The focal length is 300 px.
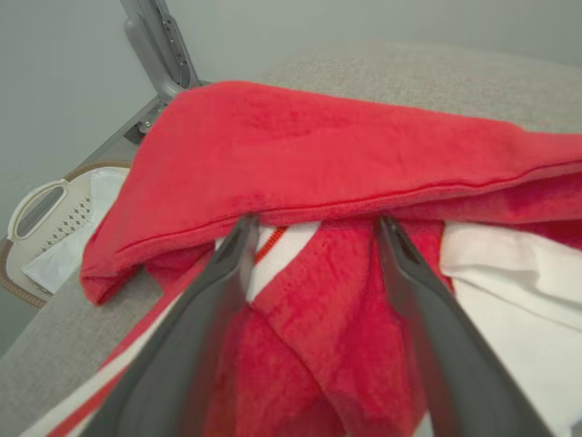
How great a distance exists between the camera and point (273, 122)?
0.408 feet

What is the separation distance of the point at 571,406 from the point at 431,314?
5.8 cm

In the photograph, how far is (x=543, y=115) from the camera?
0.154 m

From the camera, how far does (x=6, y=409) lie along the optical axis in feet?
0.388

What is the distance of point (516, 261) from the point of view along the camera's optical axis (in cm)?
8.6

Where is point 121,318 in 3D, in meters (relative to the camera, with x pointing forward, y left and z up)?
(0.129, 0.071, -0.042)

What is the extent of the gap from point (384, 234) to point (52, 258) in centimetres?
53.4

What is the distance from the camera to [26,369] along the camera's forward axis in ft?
0.416

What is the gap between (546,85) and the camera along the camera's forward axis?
6.79 inches

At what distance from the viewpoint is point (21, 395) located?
4.73 inches

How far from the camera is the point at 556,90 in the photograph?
16.7 centimetres

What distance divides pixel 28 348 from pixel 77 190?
48.2 cm

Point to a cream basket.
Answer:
(45, 213)

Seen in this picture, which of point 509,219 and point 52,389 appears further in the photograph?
point 52,389

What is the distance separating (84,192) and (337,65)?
0.511 meters

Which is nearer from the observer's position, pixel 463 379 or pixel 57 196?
pixel 463 379

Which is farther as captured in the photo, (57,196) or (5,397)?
(57,196)

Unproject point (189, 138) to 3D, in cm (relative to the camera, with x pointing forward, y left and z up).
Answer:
(12.1, 4.1, 3.3)
